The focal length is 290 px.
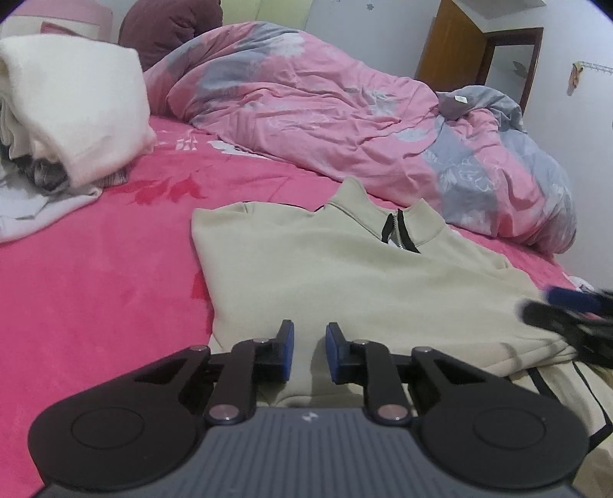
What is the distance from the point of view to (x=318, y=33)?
5.726ft

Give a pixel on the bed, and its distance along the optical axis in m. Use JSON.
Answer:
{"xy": [96, 299], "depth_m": 0.146}

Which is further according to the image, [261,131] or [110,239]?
[261,131]

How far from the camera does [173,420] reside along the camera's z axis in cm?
5.3

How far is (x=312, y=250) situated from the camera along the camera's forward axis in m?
0.241

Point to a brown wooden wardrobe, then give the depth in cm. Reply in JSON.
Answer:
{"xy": [452, 50], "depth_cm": 167.2}

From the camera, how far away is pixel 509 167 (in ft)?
1.703

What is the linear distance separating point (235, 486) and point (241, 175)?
1.339 ft

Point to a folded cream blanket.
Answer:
[73, 104]

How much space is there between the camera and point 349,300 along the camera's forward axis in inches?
7.57

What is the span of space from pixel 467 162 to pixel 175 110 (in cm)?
79.7

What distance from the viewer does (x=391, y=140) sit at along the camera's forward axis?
0.551 metres

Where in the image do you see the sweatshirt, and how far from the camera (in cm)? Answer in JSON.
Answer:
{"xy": [345, 276], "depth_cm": 22.2}

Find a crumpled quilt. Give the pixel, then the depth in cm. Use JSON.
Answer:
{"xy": [345, 115], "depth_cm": 58.8}

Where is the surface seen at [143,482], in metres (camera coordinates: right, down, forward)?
(-0.030, 0.040, 0.034)

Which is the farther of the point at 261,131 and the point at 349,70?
the point at 349,70

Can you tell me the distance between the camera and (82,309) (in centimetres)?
13.4

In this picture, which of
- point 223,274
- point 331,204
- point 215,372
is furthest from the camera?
point 331,204

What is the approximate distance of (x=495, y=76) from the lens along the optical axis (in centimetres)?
188.5

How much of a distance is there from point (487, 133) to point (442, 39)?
6.264 feet

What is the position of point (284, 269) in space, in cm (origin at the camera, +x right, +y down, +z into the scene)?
(-1.7, 0.5, 20.7)

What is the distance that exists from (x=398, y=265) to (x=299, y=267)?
0.108 meters
